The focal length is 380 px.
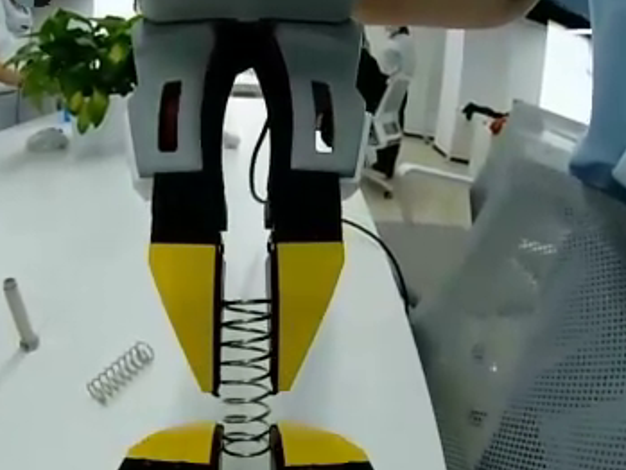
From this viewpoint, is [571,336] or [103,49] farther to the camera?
[103,49]

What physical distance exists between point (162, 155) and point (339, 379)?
195mm

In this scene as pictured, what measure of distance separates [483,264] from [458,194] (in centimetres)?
316.5

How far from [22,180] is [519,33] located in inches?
210.43

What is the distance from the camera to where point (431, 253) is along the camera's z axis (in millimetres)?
1062

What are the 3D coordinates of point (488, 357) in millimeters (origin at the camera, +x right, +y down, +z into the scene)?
(130, 86, 243)

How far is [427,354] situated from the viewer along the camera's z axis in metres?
0.29

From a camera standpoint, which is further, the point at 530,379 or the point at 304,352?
the point at 530,379

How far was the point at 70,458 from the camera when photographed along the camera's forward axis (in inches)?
5.88

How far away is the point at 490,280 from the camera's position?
0.27 metres

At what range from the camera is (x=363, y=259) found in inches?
15.87

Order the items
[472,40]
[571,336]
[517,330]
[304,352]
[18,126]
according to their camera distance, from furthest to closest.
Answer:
[472,40] → [18,126] → [517,330] → [571,336] → [304,352]

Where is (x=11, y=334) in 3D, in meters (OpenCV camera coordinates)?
(-0.232, 0.078, 0.219)

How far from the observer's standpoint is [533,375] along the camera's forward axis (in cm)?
20.2

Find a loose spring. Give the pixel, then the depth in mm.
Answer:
[121,370], 210 mm

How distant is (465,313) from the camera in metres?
0.28

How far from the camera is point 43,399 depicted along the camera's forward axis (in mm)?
179

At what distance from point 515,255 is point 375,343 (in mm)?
126
